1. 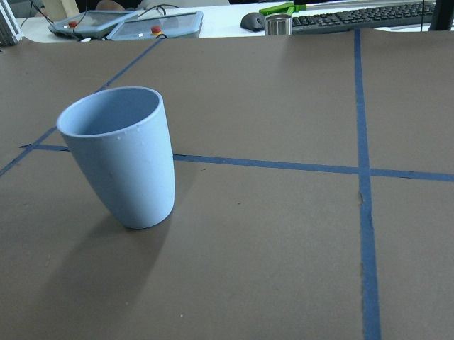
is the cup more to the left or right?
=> left
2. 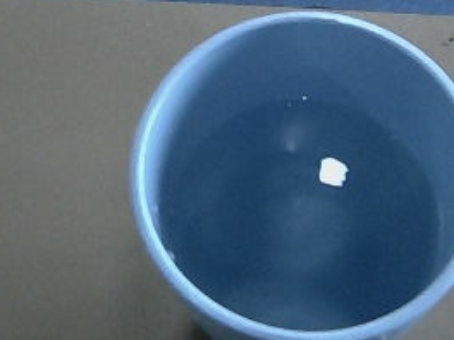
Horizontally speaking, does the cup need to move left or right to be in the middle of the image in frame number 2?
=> left
